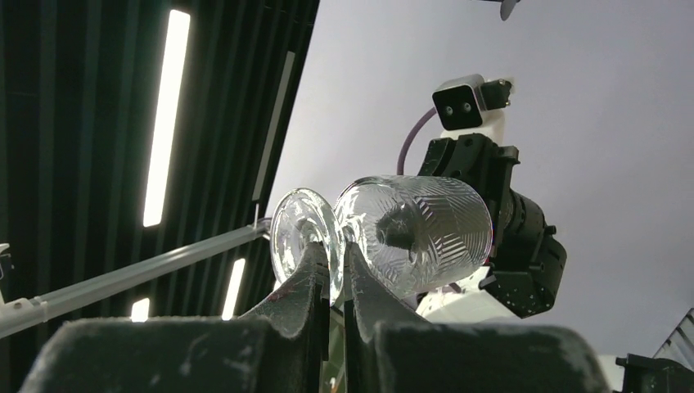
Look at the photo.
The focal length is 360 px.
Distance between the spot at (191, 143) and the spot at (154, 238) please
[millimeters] 615 mm
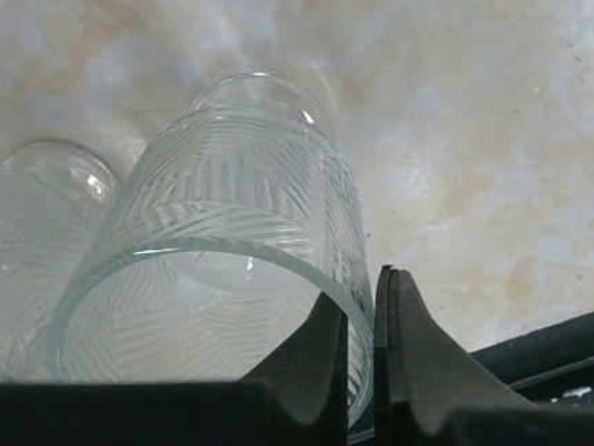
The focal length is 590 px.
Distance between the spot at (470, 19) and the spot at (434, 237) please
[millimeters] 94 mm
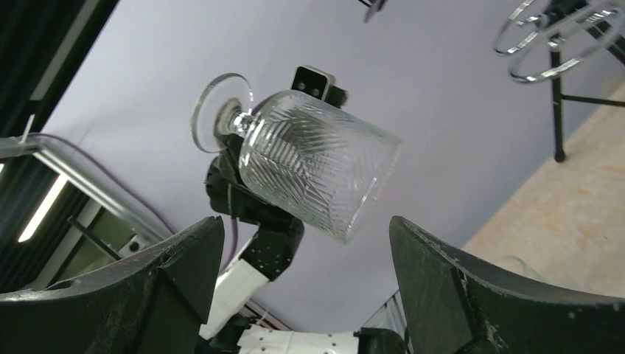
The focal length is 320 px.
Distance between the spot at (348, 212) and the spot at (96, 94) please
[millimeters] 805 mm
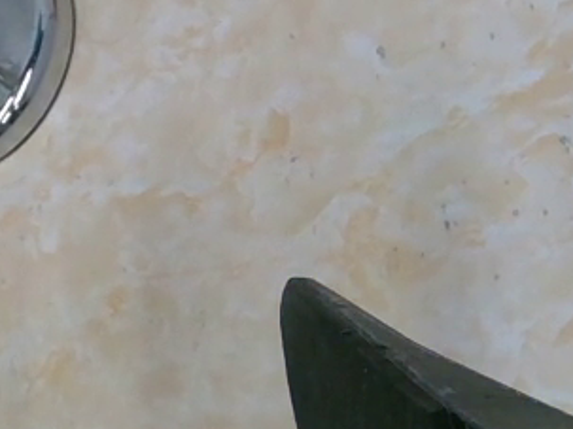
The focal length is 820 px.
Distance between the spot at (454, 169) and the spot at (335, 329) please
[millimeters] 240 mm
